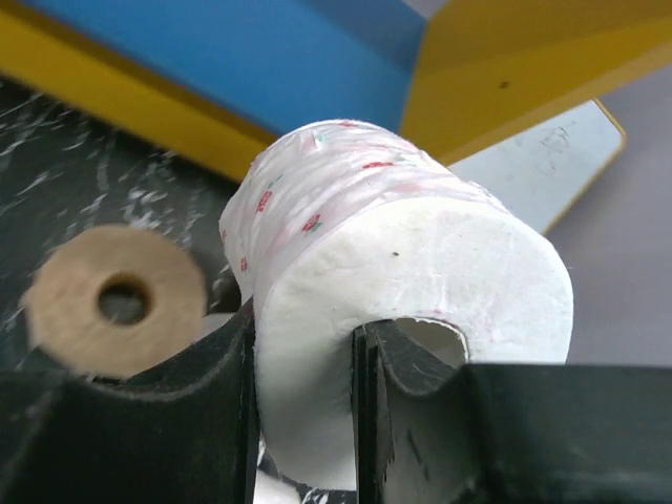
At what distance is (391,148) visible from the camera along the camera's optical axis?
0.139 m

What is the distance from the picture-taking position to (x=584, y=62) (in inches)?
8.65

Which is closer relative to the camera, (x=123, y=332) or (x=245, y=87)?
(x=123, y=332)

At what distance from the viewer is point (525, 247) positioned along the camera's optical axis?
11.2 centimetres

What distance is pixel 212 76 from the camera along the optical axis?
0.315 m

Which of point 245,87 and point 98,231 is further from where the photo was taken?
point 245,87

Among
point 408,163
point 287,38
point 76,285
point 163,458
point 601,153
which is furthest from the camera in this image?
point 601,153

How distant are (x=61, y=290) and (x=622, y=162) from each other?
71.7cm

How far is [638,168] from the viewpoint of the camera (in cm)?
58.4

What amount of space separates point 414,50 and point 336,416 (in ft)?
1.305

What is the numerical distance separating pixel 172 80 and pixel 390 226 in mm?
278

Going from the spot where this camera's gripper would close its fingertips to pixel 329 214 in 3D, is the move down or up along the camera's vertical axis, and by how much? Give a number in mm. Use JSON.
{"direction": "up", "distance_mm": 27}

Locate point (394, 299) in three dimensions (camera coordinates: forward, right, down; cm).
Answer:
(10.9, 1.5, 1.2)

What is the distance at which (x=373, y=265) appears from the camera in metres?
0.103

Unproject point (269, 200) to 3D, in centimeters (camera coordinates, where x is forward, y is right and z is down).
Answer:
(13.9, -2.3, -1.9)

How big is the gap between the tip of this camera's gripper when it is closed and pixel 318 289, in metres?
0.048

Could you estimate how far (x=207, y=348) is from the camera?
9.2 centimetres

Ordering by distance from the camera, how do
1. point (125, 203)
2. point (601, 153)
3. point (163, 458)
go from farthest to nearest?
point (601, 153) > point (125, 203) > point (163, 458)

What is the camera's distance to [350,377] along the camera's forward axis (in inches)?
4.53

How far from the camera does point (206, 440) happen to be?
5.9 centimetres

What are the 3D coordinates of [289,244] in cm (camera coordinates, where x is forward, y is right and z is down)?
(10.9, -1.2, -0.3)

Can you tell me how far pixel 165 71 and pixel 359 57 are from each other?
17.6 cm

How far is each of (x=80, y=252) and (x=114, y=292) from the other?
11.0 cm

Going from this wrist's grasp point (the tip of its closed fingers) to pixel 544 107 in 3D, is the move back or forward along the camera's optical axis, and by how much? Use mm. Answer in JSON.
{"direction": "forward", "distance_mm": 90}

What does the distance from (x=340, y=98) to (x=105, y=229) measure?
0.221 meters

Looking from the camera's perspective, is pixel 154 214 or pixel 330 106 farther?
pixel 154 214

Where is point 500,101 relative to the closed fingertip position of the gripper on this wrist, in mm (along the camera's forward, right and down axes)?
(123, 117, -119)
